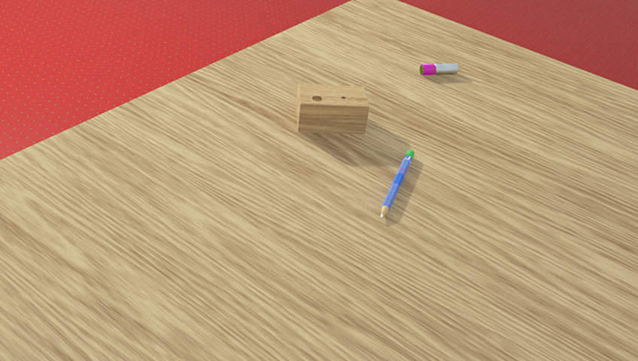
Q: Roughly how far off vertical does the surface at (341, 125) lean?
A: about 0°
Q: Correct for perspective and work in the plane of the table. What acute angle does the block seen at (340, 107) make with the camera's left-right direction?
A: about 4°
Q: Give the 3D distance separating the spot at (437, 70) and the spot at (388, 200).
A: about 0.29 m
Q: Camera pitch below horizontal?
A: about 38°
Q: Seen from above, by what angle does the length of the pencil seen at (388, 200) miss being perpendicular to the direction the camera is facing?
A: about 69°
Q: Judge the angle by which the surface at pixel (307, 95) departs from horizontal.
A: about 0°
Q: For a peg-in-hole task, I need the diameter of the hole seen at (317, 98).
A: about 0.01 m
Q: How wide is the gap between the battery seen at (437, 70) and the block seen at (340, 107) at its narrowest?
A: about 0.14 m
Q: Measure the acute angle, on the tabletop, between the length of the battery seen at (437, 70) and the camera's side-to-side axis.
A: about 14°
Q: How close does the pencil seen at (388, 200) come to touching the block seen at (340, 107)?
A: about 0.06 m
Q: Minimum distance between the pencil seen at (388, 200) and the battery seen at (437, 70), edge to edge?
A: about 0.18 m
